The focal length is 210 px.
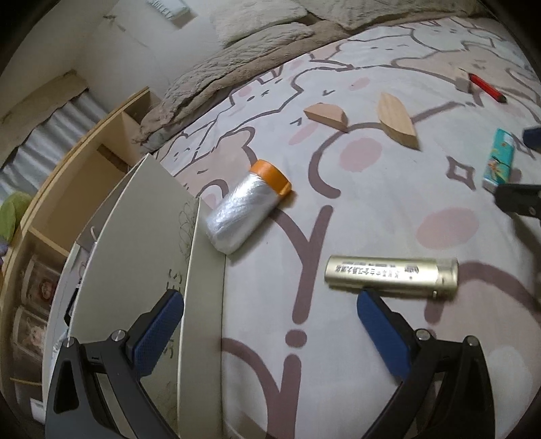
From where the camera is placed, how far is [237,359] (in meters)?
0.130

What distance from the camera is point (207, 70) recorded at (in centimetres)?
56.0

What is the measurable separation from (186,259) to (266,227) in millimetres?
75

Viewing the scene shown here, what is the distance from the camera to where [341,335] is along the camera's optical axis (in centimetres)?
10.3

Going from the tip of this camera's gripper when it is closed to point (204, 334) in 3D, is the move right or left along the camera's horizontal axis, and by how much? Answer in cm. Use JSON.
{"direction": "left", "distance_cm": 4.8}

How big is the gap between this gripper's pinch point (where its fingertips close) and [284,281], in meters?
0.020

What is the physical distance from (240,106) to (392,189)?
464mm

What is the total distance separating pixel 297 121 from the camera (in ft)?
0.873

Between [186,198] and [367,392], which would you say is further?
[186,198]

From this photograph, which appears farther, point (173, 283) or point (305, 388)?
point (173, 283)

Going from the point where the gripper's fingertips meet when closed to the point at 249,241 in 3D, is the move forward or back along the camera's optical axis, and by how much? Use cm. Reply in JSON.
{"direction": "forward", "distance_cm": 5.9}

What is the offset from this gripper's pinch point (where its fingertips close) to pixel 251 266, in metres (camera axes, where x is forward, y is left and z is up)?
(0.042, 0.014, 0.005)

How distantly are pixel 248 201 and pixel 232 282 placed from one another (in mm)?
71

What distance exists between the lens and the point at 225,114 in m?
0.477

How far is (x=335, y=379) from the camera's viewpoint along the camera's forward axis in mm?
89

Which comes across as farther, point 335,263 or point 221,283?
point 221,283

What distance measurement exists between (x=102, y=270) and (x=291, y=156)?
213mm

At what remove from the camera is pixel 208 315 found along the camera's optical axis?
14.8cm

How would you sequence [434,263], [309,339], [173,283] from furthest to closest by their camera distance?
1. [173,283]
2. [309,339]
3. [434,263]

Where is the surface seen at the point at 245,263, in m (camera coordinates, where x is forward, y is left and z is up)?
(0.179, 0.020, -0.028)

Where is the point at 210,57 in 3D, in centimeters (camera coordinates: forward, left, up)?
(57.8, 22.8, 68.6)

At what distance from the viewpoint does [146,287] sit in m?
0.114

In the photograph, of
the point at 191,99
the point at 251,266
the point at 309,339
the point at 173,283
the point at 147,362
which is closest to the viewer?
the point at 147,362

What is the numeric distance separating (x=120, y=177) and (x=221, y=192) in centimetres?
96.3

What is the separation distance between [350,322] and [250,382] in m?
0.078

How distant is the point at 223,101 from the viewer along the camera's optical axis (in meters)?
0.560

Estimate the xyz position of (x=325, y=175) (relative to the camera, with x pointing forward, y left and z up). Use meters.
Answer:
(0.180, -0.052, 0.051)
